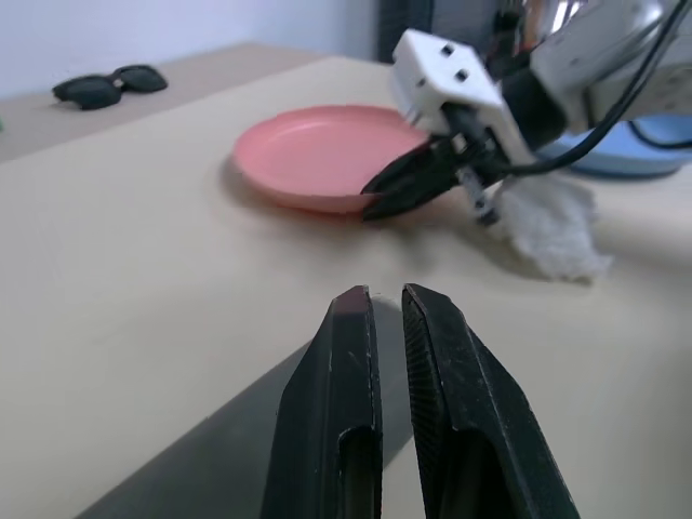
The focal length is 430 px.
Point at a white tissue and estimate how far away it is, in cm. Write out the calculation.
Pixel: (546, 211)
Opposite edges: (511, 241), (594, 216)
Size in the image = √((594 - 511)² + (241 - 216)²) = 87 px
Actual size ≈ 5.2 cm
Distance from the camera = focal length × actual size / size in the image = 430 × 5.2 / 87 = 25.7 cm
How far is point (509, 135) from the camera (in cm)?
23.5
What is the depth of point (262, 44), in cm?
80.4
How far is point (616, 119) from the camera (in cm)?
20.5
